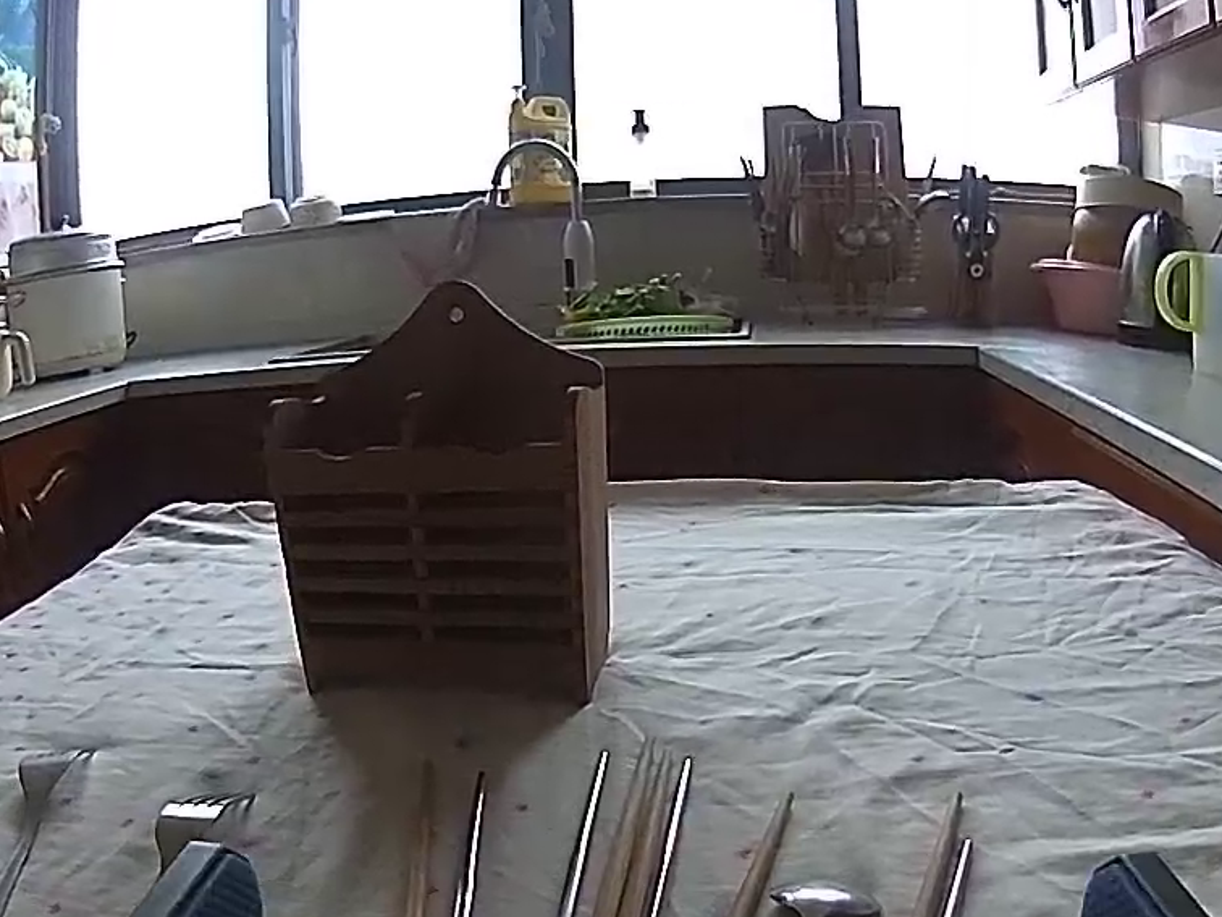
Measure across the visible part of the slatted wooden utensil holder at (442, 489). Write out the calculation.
Actual size ≈ 19.4 cm
Edge pixels: (433, 290), (439, 686)
Apparent size = sqrt((439 - 433)^2 + (686 - 290)^2) = 396 px
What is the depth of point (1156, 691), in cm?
42.4
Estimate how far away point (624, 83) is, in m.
2.063
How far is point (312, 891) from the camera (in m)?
0.309
